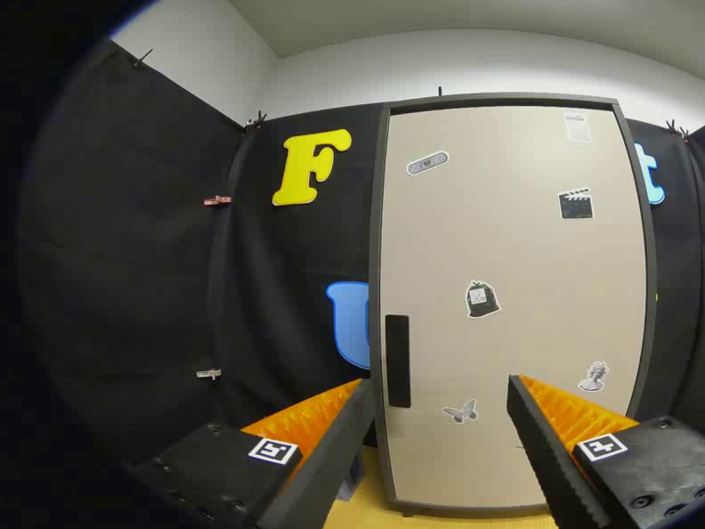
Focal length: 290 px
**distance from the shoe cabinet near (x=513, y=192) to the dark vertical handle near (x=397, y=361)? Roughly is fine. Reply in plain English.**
About 30 cm.

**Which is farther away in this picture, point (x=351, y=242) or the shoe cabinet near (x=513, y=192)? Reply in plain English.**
My answer is point (x=351, y=242).

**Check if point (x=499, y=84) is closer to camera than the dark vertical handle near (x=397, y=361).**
No.

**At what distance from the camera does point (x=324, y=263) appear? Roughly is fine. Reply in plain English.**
About 88 cm.

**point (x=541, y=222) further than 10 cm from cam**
Yes.

